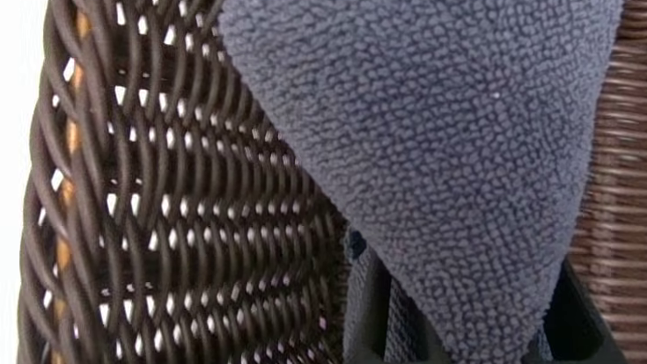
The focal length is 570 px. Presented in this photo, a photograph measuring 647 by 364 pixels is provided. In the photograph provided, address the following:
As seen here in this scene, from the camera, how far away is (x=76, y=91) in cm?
12.5

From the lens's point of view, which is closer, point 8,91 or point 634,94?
point 634,94

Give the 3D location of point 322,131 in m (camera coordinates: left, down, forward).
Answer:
(0.000, -0.007, 0.080)

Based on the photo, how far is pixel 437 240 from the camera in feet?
0.27

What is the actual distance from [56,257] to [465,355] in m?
0.09

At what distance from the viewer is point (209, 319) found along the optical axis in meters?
0.15

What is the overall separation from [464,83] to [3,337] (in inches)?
9.86

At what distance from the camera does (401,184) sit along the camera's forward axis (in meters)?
0.08

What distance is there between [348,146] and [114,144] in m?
0.07

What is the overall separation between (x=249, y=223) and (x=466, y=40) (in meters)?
0.11

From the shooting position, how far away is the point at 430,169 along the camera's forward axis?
0.254 feet

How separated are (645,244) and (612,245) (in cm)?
1.1

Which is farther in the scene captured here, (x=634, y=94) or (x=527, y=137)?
(x=634, y=94)

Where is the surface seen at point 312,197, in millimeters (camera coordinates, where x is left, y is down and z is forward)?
(3, 5, 192)

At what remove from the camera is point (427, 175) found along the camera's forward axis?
3.06 inches

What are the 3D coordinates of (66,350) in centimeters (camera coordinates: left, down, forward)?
(5.0, 3.4, 12.0)

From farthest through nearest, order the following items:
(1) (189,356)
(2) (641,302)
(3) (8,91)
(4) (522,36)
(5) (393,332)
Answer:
(3) (8,91), (2) (641,302), (1) (189,356), (5) (393,332), (4) (522,36)

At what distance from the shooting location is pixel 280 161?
0.582 feet

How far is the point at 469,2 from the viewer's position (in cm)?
7.0

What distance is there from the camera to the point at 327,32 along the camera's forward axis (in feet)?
0.24

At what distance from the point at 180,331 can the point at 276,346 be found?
0.132ft

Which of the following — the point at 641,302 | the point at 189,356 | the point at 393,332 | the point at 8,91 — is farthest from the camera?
the point at 8,91
